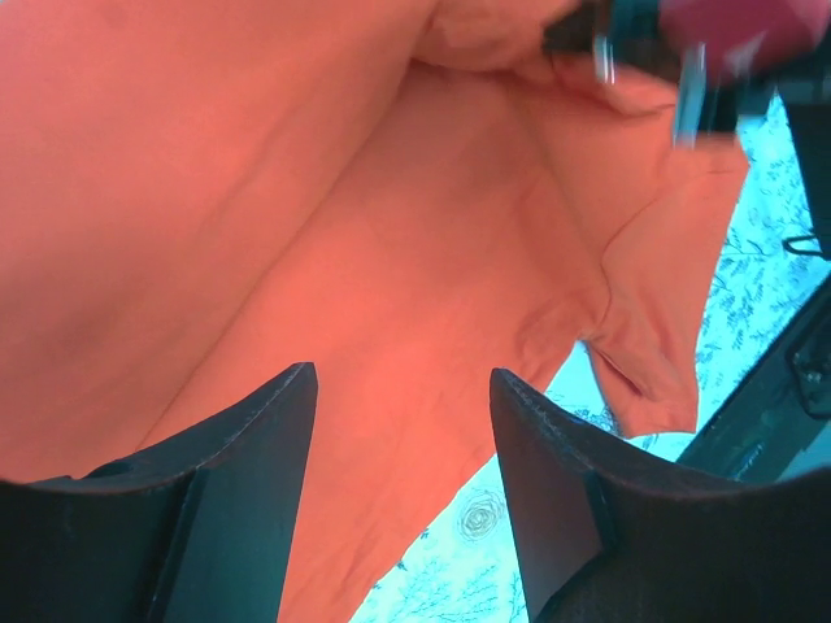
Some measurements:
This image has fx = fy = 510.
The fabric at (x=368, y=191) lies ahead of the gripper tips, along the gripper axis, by 123 mm.
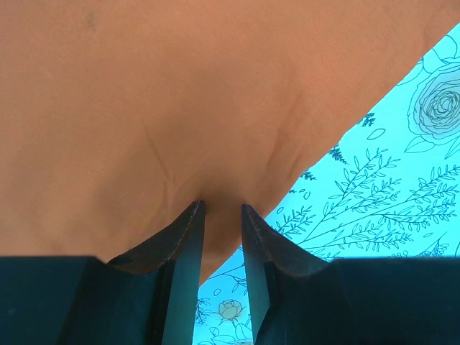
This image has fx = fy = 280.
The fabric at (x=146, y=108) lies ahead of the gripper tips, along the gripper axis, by 22 mm.
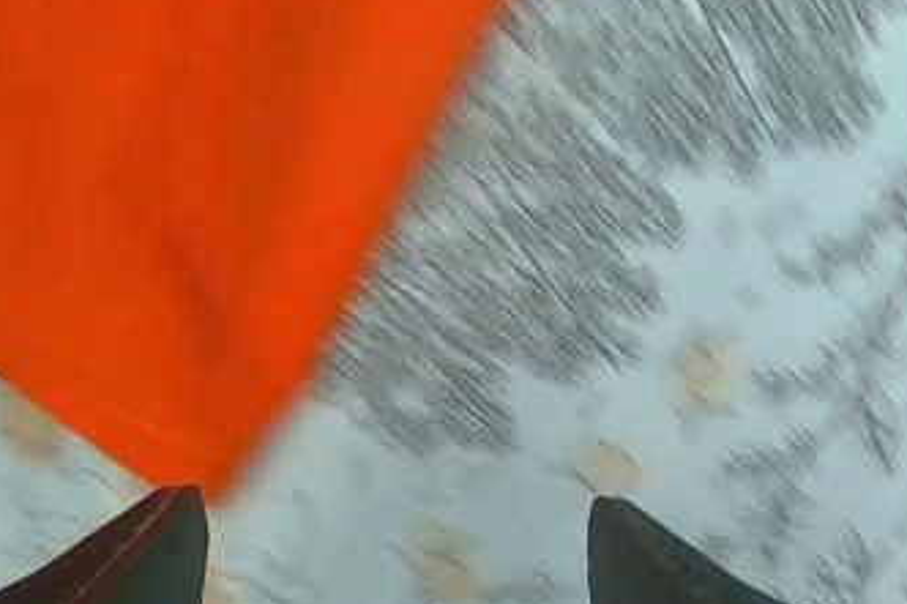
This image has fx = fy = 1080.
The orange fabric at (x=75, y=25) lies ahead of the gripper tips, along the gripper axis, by 105 mm.
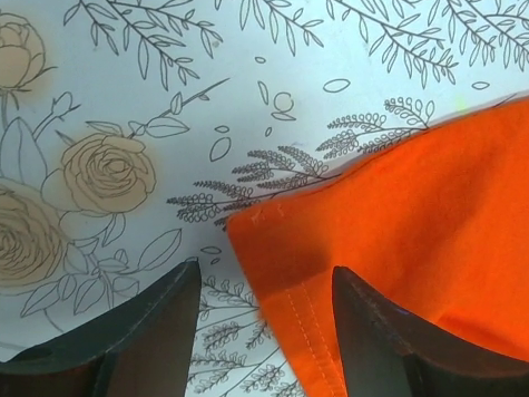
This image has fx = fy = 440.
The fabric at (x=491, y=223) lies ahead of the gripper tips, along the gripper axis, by 21 mm.
